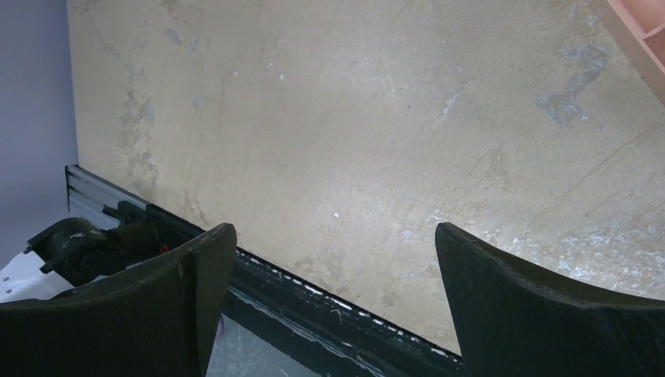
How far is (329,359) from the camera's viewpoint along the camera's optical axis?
41.4 cm

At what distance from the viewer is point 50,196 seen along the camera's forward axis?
0.67 meters

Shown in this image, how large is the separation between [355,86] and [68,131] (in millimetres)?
623

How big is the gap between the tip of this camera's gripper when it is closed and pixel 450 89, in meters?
0.20

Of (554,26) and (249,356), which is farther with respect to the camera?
(249,356)

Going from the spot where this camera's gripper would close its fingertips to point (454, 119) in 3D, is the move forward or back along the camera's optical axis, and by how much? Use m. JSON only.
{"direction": "forward", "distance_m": 0.148}

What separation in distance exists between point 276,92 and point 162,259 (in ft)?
1.04

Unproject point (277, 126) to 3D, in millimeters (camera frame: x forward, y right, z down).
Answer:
(397, -72, -78)

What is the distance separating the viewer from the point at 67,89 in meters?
0.62

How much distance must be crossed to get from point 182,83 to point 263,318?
339 mm

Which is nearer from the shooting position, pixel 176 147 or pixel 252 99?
pixel 252 99

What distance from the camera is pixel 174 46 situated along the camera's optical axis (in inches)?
18.05

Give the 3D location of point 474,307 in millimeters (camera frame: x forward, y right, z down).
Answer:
(108, 43, 36)

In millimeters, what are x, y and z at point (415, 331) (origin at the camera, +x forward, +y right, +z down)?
(357, 80, 145)

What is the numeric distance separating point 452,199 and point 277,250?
0.23m

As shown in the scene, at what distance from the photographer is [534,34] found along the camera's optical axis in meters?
0.26

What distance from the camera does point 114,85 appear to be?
0.55 m

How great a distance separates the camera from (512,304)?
0.09 meters

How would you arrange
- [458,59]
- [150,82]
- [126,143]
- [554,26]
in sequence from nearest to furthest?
[554,26] < [458,59] < [150,82] < [126,143]

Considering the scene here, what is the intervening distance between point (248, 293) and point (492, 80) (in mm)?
391

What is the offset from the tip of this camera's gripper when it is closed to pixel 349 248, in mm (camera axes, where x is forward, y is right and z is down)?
(229, 13, 45)

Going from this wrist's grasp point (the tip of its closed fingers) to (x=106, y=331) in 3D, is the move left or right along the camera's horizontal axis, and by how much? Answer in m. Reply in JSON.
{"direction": "left", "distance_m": 0.045}

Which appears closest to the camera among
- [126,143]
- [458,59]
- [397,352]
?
[458,59]

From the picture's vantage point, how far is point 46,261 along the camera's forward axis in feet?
1.35

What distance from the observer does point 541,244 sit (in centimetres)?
28.1

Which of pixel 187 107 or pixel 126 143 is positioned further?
pixel 126 143
